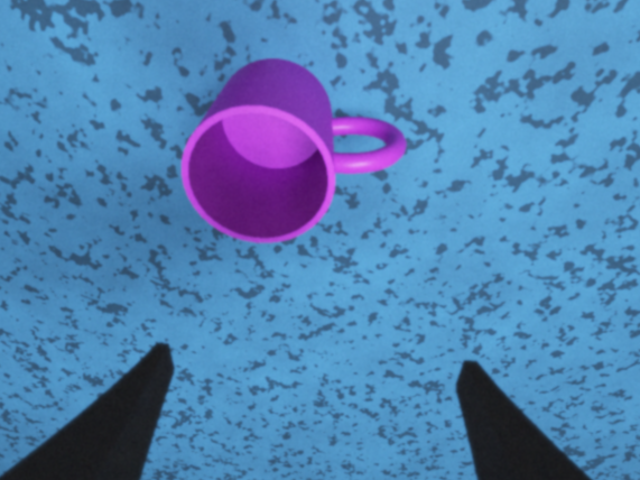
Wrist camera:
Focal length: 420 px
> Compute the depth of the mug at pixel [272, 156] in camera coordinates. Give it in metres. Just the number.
0.26
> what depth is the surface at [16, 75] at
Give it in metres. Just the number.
0.24
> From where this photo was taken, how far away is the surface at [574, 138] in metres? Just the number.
0.26
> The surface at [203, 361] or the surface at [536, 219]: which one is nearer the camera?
surface at [536, 219]
